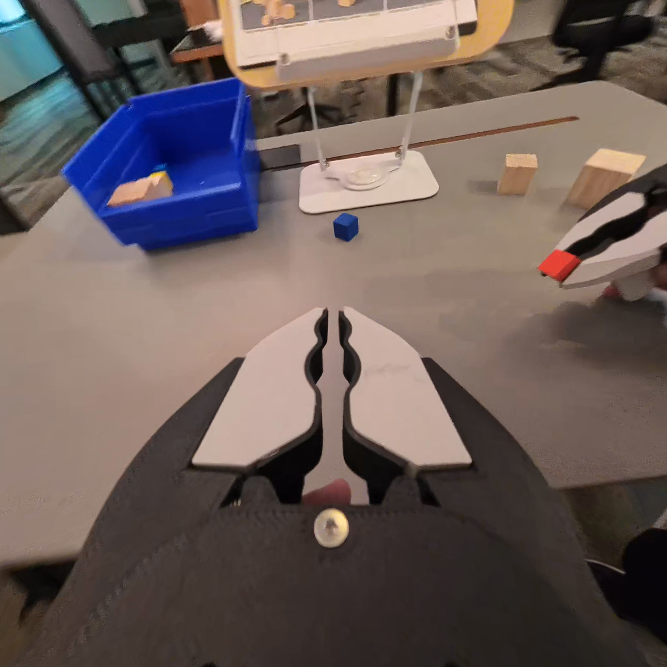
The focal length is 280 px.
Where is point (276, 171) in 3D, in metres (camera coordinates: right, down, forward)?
(-0.114, -0.324, 0.560)

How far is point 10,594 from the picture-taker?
0.868 m

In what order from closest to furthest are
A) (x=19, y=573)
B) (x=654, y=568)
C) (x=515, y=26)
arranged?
(x=654, y=568), (x=19, y=573), (x=515, y=26)

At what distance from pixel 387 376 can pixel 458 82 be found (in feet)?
13.834

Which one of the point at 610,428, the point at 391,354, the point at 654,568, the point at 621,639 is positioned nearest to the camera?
the point at 621,639

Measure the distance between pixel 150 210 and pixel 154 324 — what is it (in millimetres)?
158

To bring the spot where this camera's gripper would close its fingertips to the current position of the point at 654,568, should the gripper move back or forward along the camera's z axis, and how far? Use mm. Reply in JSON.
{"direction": "forward", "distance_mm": 307}

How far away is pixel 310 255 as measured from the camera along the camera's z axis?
0.393m

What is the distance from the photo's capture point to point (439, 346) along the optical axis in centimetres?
28.5

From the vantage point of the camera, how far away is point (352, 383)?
95 millimetres

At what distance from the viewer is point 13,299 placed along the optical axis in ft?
1.356

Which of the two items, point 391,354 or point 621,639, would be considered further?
point 391,354

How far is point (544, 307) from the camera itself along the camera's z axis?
296 mm

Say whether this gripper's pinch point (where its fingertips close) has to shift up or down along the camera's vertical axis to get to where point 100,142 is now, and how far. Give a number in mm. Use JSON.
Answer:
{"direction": "up", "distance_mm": 268}

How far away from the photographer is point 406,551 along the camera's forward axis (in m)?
0.046

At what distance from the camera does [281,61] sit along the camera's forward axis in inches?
13.04

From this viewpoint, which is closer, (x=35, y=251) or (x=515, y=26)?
(x=35, y=251)

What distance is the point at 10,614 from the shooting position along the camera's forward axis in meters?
0.842

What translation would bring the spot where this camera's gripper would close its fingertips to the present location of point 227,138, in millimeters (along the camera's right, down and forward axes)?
(-211, -379, 415)

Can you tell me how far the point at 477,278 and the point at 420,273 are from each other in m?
0.066

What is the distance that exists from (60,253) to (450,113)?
0.811m

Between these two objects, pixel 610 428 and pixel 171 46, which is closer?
pixel 610 428

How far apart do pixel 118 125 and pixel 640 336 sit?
0.750 meters

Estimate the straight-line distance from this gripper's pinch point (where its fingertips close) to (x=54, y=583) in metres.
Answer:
1.052

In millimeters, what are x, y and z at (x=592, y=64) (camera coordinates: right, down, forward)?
(1610, -1675, 1740)

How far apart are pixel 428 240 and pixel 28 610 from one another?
1.375 metres

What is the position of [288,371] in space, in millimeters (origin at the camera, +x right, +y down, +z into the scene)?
(-14, 12, 89)
